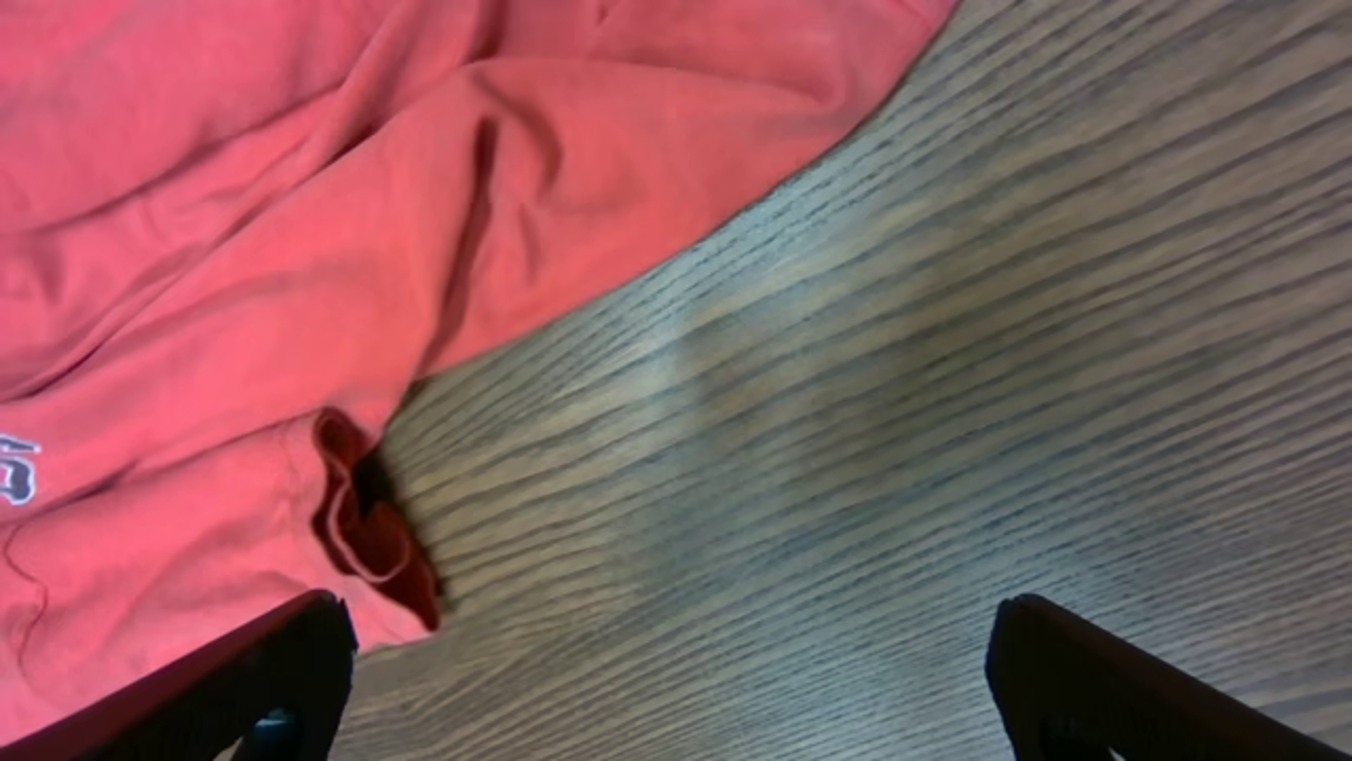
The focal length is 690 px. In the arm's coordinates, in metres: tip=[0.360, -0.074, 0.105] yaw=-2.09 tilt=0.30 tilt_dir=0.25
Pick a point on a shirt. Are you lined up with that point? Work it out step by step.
Shirt: at (212, 212)
Where the gripper would land: (752, 415)
Gap right in the image ≈ -0.188 m
Gap up in the image ≈ 0.059 m
Image right, in the arm's axes = (cos(yaw), sin(yaw)) = (cos(-2.09), sin(-2.09)) = (-0.496, -0.868)
Image up, in the arm's axes = (-sin(yaw), cos(yaw)) = (0.868, -0.496)
Move = gap right * image right + gap up * image up = -0.188 * (-0.496, -0.868) + 0.059 * (0.868, -0.496) = (0.144, 0.134) m
Goal = tip + move = (0.360, -0.074) + (0.144, 0.134) = (0.504, 0.060) m
Distance to move = sqrt(0.144^2 + 0.134^2) = 0.197 m
Lined up (within 0.02 m)? 0.197 >= 0.02, so no
